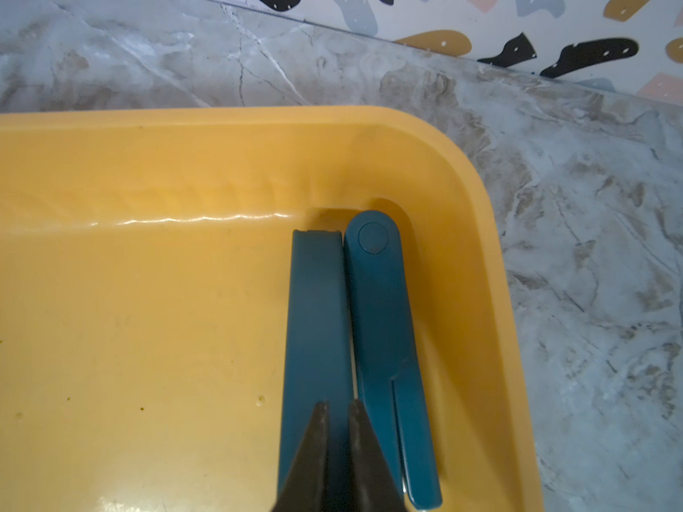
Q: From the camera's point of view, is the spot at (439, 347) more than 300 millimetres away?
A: nope
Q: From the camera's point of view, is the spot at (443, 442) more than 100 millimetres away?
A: yep
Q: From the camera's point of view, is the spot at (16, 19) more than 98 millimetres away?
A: yep
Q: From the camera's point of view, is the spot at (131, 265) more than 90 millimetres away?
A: yep
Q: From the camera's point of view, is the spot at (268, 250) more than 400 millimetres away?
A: nope
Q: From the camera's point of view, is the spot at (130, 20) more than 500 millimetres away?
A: nope
